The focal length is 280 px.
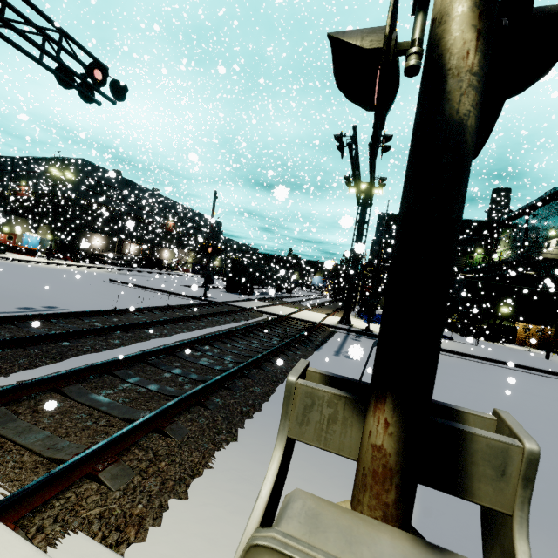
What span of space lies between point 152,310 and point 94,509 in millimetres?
10709

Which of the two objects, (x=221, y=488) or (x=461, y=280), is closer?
(x=221, y=488)

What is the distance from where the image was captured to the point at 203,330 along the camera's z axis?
11.2 metres

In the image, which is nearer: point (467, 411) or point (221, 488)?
point (467, 411)

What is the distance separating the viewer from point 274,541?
2.04ft

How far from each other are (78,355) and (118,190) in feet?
163

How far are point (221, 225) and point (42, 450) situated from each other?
260 ft

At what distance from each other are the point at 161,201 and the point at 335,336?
5348cm

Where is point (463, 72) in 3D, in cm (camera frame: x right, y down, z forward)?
(52, -58, 79)

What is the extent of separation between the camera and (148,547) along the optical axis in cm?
248

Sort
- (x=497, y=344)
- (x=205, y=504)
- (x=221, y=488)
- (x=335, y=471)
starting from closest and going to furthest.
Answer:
1. (x=205, y=504)
2. (x=221, y=488)
3. (x=335, y=471)
4. (x=497, y=344)

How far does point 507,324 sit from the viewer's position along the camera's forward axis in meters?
24.2

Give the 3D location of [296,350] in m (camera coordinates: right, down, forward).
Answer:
(0.64, 2.57, 9.96)

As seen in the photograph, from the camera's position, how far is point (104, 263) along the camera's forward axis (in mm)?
41812

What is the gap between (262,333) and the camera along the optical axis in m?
12.0

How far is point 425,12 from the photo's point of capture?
4.73ft

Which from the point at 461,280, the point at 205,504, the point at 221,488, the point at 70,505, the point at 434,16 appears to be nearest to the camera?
the point at 434,16

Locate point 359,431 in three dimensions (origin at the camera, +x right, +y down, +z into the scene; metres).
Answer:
(0.27, 0.51, 0.93)

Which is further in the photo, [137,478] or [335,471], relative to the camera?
[335,471]

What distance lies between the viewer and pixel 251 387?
614cm

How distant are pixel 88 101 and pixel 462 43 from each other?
1418cm

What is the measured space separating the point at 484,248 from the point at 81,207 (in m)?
57.3

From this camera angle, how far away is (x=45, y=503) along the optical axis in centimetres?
264
